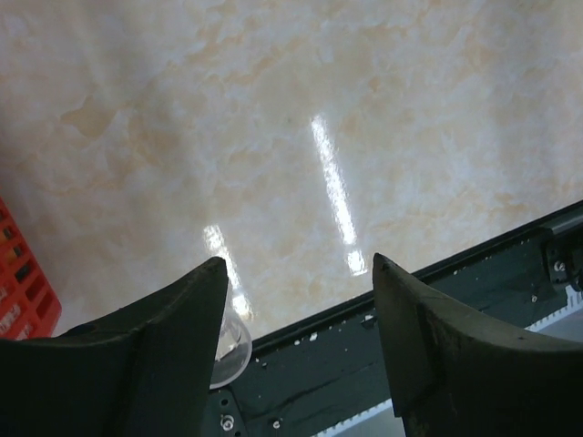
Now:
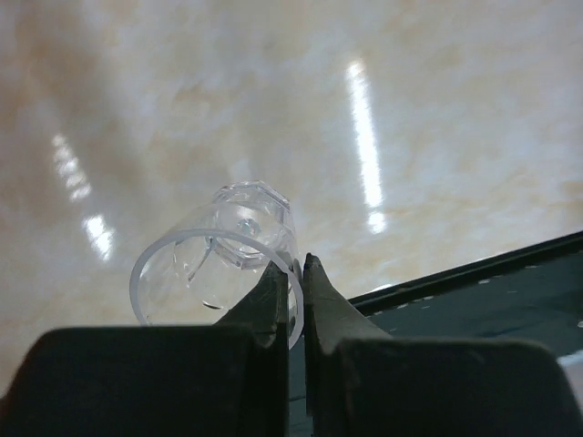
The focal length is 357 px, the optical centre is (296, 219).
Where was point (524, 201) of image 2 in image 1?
[473, 210]
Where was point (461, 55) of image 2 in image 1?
[413, 115]
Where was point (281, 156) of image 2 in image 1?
[303, 192]
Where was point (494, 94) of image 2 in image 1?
[439, 138]
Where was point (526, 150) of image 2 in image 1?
[467, 174]
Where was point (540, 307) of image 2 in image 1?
[500, 289]
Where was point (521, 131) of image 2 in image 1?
[461, 161]
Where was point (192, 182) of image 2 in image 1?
[243, 216]
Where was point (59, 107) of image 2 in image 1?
[153, 171]
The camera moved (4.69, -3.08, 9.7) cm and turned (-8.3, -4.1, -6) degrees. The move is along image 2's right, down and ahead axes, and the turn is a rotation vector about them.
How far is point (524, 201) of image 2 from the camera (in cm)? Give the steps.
In image 1: (473, 210)
Lens distortion: small
Without the rotation = (473, 210) rotated by (8.3, 4.1, 6) degrees = (511, 177)
Parallax in y = 177 − 201 = -24 px
Pixels from centre = 177 − 219 = -42 px
Depth = (focal length × move down − pixels from centre × move ahead) ÷ parallax = (357 × (-3.08) − (-42) × 9.7) ÷ (-24) = (-1099.56 − (-407.4)) ÷ (-24) = -692.16 ÷ (-24) = 28.8 cm
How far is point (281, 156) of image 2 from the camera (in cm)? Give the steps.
In image 1: (303, 192)
Lens distortion: small
Without the rotation = (303, 192) rotated by (8.3, 4.1, 6) degrees = (335, 141)
Parallax in x = 335 − 281 = 54 px
Pixels from centre = 335 − 296 = 39 px
Depth = (focal length × move right − pixels from centre × move ahead) ÷ parallax = (357 × 4.69 − 39 × 9.7) ÷ 54 = (1674.33 − 378.3) ÷ 54 = 1296.03 ÷ 54 = 24.0 cm
